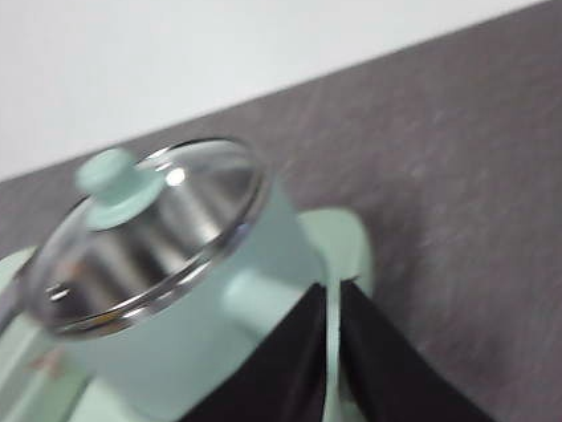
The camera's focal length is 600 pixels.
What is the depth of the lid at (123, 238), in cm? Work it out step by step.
True size ~ 14.7 cm
Edges: (39, 320), (227, 139)
Apparent size = sqrt((227 - 39)**2 + (320 - 139)**2) = 261 px
Depth = focal length * true size / apparent size = 600 * 14.7 / 261 = 33.8 cm
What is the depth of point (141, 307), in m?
0.285
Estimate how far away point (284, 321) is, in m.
0.103
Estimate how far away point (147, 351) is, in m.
0.296
